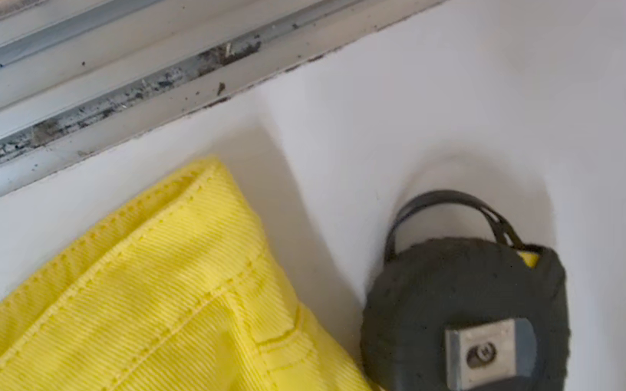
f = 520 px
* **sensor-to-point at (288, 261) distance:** 0.196 metres
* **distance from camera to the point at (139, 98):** 0.193 metres
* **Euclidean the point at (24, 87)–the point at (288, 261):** 0.125 metres
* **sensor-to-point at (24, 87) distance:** 0.194 metres
